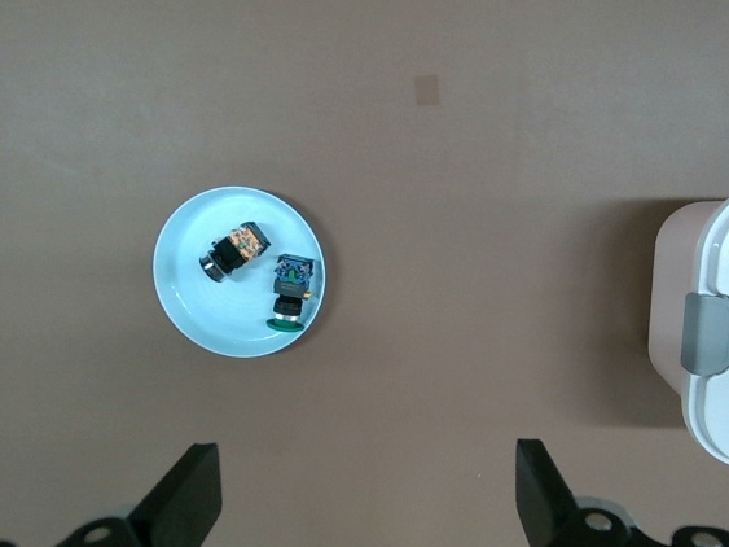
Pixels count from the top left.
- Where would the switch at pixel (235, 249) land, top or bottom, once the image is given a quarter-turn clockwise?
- top
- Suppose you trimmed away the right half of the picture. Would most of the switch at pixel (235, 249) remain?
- yes
